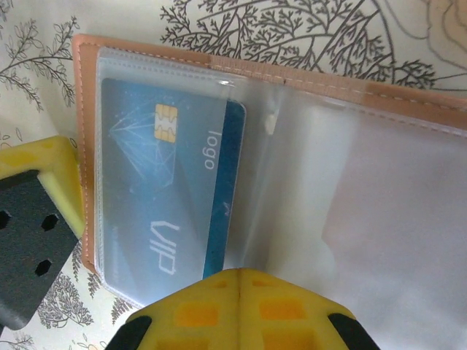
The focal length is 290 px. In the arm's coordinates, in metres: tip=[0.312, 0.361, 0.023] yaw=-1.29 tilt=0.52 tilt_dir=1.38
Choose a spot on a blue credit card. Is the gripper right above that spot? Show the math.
Blue credit card: pixel (168, 197)
Going straight down, the gripper lands at: (247, 273)
Offset right in the image ~ -0.025 m
Offset up in the image ~ 0.027 m
Image right, in the arm's axes = (cos(yaw), sin(yaw)) = (cos(-1.29), sin(-1.29)) = (0.277, -0.961)
Image up, in the arm's axes = (-sin(yaw), cos(yaw)) = (0.961, 0.277)
Move = offset right * image right + offset up * image up = -0.025 * (0.277, -0.961) + 0.027 * (0.961, 0.277) = (0.019, 0.032) m
New position = tip + move = (0.312, 0.361) + (0.019, 0.032) = (0.331, 0.393) m
Length of the move = sqrt(0.019**2 + 0.032**2) = 0.037 m
Lined up (within 0.02 m)? 0.037 >= 0.02, so no
